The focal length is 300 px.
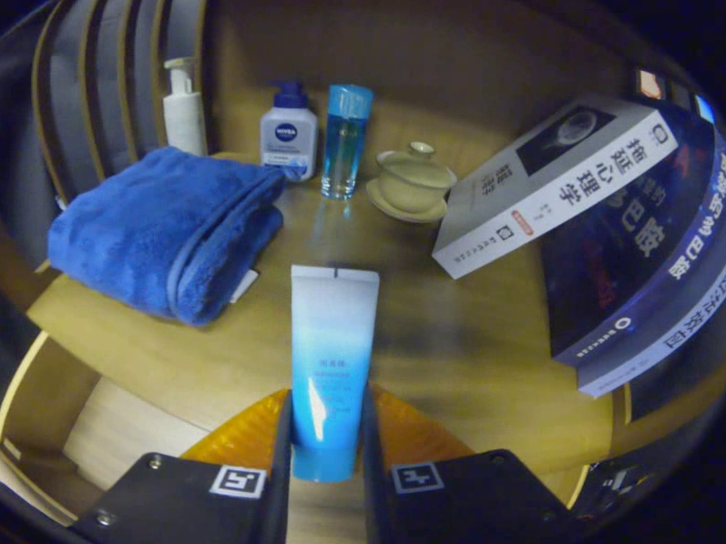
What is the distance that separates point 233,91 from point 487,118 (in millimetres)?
311

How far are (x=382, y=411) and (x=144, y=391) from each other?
0.141 meters

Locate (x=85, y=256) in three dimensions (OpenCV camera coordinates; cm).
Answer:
(-18.4, -1.4, 13.4)

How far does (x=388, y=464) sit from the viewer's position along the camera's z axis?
72mm

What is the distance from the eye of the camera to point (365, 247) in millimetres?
262

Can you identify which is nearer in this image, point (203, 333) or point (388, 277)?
point (203, 333)

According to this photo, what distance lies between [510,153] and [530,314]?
0.190 meters

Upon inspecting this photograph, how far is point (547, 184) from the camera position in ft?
0.532

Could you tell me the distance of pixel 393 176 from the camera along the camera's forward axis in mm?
258

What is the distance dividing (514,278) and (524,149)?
5.85 inches

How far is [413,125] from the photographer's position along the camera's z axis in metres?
0.303

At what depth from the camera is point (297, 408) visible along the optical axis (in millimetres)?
118

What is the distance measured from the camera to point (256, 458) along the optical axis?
7.2 cm

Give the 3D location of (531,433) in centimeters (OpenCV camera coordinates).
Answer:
(12.4, 12.8, 15.5)

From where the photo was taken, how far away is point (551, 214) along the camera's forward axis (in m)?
0.173

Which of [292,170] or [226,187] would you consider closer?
[226,187]

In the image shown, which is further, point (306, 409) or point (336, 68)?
point (336, 68)

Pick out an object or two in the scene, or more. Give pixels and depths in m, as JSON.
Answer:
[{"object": "wooden countertop", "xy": [467, 367], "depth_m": 0.190}, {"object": "white pump bottle", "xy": [184, 108], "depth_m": 0.226}, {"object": "open drawer", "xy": [103, 431], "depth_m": 0.171}, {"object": "white-spined book", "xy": [549, 186], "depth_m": 0.162}, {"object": "blue-and-white squeeze tube", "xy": [331, 340], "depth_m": 0.123}, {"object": "folded blue towel", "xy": [162, 231], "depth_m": 0.149}]
